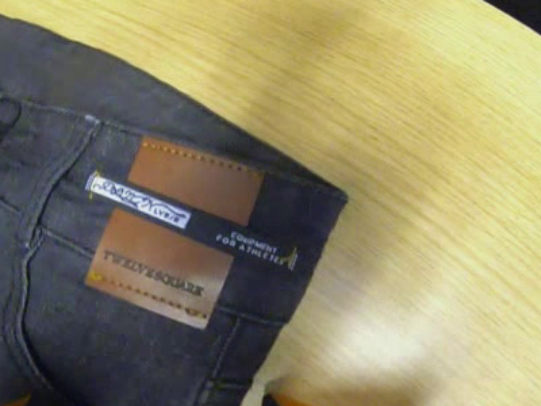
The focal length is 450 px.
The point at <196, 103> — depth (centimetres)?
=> 16.7 cm
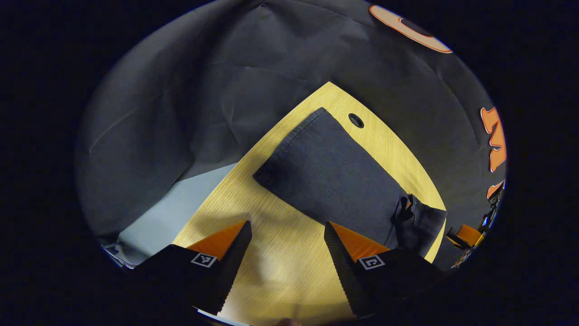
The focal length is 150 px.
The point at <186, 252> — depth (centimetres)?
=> 6.2 cm
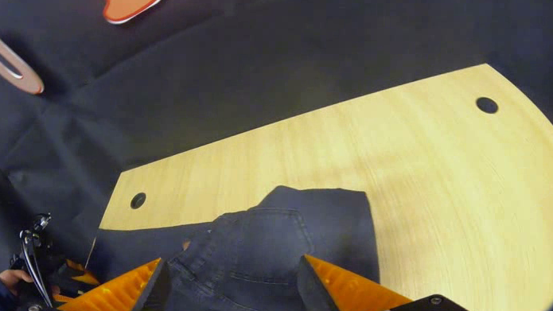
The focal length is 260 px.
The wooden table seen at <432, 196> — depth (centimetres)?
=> 34.7 cm
